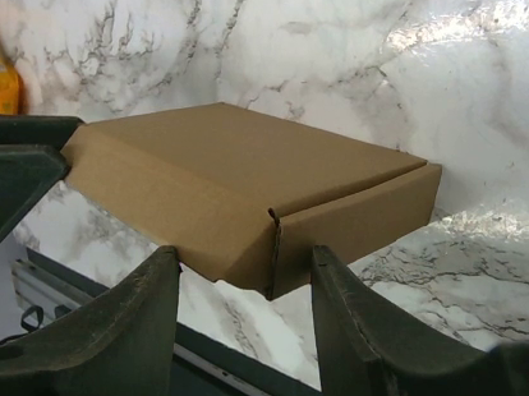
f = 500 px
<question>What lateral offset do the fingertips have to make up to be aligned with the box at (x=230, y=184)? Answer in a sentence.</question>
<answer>It's 0.2 in left.</answer>
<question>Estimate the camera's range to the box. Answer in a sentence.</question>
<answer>It's about 6.0 in away.</answer>
